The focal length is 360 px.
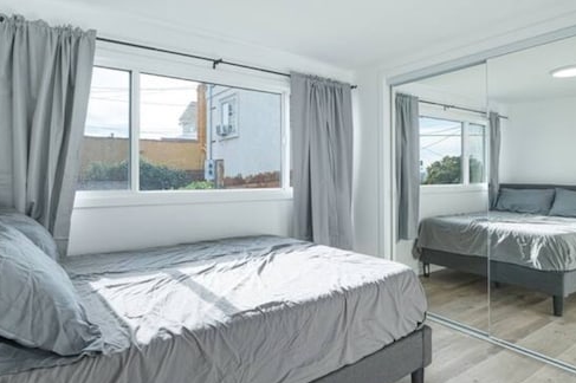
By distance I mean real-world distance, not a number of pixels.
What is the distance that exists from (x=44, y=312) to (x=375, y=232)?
318 centimetres

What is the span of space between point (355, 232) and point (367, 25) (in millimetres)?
2099

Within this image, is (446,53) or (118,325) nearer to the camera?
(118,325)

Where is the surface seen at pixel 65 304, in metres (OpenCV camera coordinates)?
(-0.70, 0.35, 1.10)

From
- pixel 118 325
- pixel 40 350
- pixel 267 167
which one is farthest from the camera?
pixel 267 167

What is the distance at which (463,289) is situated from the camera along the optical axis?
3.57 meters

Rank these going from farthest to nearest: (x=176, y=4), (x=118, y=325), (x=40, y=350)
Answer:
(x=176, y=4) → (x=118, y=325) → (x=40, y=350)

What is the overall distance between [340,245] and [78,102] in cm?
256

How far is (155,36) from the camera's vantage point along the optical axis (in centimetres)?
260

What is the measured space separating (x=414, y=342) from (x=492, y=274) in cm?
141

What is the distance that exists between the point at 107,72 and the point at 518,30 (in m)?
2.98

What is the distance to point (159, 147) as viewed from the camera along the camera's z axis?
9.11 feet

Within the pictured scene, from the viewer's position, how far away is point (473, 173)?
10.5 ft

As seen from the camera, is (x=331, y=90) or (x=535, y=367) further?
(x=331, y=90)

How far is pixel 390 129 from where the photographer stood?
373 cm

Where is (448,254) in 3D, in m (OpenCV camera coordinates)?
(1.49, 0.58, 3.54)

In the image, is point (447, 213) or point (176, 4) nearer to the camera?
point (176, 4)

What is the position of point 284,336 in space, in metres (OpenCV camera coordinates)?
(-0.02, 0.59, 1.50)

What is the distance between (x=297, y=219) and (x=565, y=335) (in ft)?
6.91

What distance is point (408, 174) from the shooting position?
3.71m

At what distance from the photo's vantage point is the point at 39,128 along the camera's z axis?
2083 millimetres

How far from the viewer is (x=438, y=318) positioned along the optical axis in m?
3.25

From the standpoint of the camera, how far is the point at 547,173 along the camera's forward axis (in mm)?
2781
